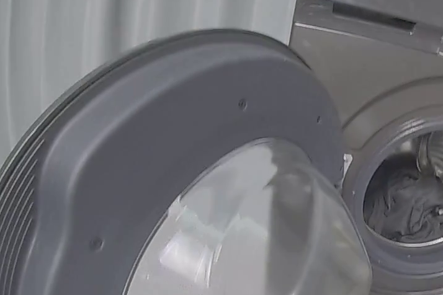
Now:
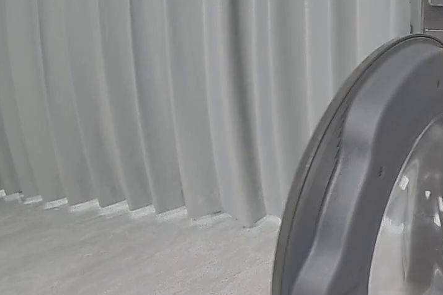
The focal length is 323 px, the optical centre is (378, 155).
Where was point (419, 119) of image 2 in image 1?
[199, 153]
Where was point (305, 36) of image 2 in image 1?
[193, 13]
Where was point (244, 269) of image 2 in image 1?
hidden
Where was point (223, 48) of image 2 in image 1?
[100, 13]
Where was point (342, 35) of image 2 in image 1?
[233, 17]
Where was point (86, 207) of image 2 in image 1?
out of view
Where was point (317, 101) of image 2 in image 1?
hidden
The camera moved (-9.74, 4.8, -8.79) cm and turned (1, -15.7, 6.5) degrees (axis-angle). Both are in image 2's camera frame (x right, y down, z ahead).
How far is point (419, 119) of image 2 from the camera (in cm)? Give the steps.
Match in image 1: (199, 153)
Lens distortion: too large to triangulate
Depth by eye ≈ 29.8 cm
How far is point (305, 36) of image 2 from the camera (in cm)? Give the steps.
Match in image 1: (193, 13)
Lens distortion: too large to triangulate
Depth by eye ≈ 104.7 cm
